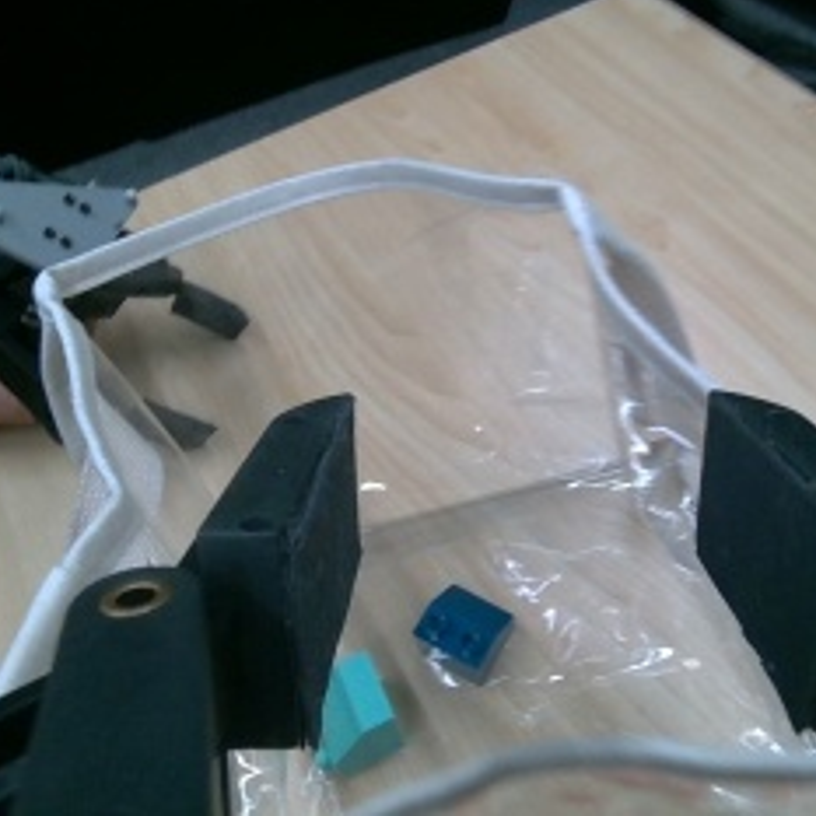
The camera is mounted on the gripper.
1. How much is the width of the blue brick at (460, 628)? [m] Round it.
0.03m
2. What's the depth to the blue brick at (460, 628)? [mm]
That's 314mm.
